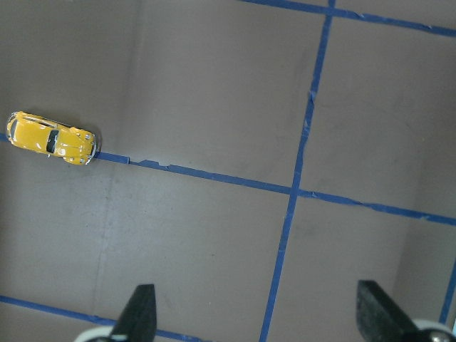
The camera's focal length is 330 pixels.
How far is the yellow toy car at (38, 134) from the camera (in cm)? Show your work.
Physical size ≈ 12.1 cm
Endpoints: (6, 124), (95, 152)
Apparent size = √((95 - 6)² + (152 - 124)²) = 93 px
Distance from the camera = focal length × physical size / apparent size = 330 × 12.1 / 93 = 42.9 cm
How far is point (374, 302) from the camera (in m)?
0.127
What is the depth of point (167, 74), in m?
0.448
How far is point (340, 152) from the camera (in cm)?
44.6
